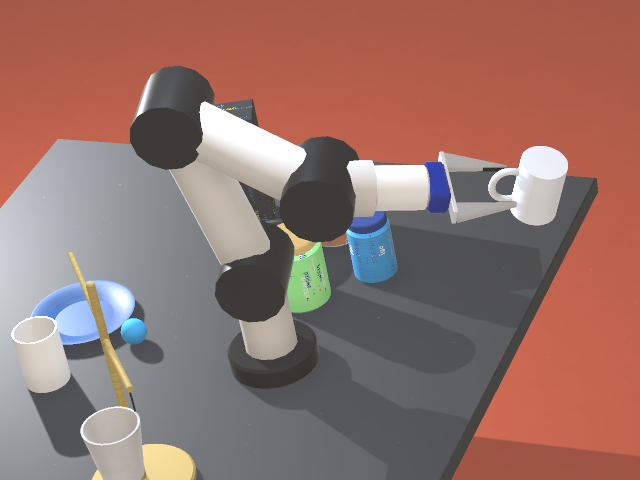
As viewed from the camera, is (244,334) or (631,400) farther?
(631,400)

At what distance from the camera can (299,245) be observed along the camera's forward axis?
11.852ft

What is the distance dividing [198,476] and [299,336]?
0.964 feet

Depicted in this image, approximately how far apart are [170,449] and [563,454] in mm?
1087

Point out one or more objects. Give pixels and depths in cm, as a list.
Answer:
- ball (133, 331): 365.7 cm

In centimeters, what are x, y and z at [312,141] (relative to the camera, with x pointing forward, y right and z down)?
(332.0, -1.0, -13.5)

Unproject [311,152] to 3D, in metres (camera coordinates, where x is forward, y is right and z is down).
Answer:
(3.296, -0.012, -0.119)

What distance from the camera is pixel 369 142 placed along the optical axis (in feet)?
17.338

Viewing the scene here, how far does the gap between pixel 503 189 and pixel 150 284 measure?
0.583 meters

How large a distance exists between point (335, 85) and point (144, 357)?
1.960 meters

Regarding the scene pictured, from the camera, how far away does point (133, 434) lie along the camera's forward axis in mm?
3126

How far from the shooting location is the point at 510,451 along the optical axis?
14.217 feet

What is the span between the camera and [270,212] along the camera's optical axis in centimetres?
387.0

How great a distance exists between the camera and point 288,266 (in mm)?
3480

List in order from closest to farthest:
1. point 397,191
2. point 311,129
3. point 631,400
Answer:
point 397,191 < point 631,400 < point 311,129

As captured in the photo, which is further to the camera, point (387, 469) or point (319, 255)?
point (319, 255)

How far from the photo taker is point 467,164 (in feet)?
11.050

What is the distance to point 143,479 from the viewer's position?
3385 millimetres
